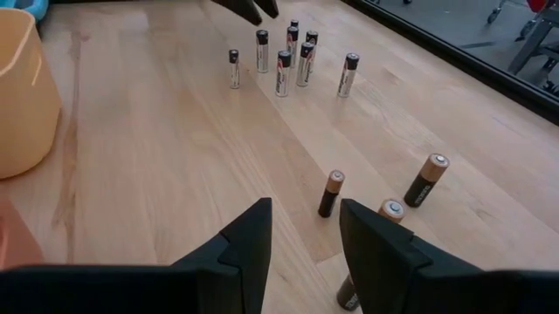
If the two objects were slid sideways until they lined up along the camera's line of sight, which would be blocked from view, the small copper-topped dark battery at (438,162) or the smallest battery at (233,52)?
Options: the small copper-topped dark battery | the smallest battery
the smallest battery
Pulled directly away from the camera, would the small copper-topped dark battery at (438,162) lead the way ahead of the smallest battery at (233,52)?
Options: yes | no
no
Filling the blank in 'the smallest battery at (233,52) is to the ___ of the small copper-topped dark battery at (438,162)', which word makes it false, left or right?
Options: right | left
right
Which side of the small copper-topped dark battery at (438,162), left or right from the camera's view, is farther from the smallest battery at (233,52) for a hand to reach in?
Options: left | right
right
